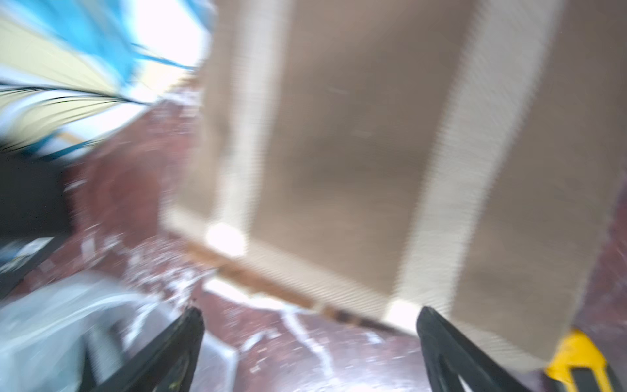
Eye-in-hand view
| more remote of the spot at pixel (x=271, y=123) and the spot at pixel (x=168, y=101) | The spot at pixel (x=168, y=101) |
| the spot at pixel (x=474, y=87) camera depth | 4.8 inches |
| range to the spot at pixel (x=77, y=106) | 13.6 inches |
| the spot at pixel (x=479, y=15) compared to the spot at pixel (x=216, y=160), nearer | The spot at pixel (x=479, y=15) |
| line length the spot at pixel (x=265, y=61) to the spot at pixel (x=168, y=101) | 10.0 inches |
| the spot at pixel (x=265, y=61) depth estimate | 6.7 inches |
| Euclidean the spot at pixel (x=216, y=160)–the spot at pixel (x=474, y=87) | 7.4 inches |
